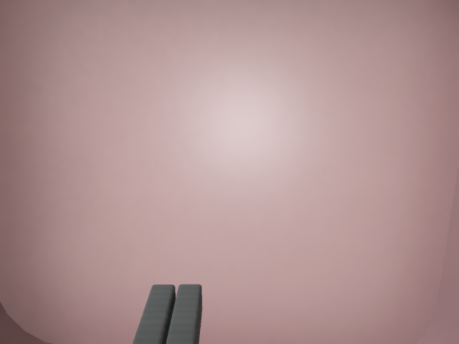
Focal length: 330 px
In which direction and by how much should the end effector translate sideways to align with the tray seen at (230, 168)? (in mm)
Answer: Best guess: 18 millimetres to the right.
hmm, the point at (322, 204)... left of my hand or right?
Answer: Right for the point at (322, 204).
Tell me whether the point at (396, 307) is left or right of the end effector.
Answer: Going by the photo, right.
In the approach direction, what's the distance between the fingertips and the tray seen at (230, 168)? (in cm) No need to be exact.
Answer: The tray seen at (230, 168) is 7 centimetres ahead.
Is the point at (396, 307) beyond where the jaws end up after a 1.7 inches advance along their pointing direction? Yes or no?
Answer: Yes.
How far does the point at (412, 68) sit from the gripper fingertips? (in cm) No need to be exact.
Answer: I'd put it at 14 centimetres.
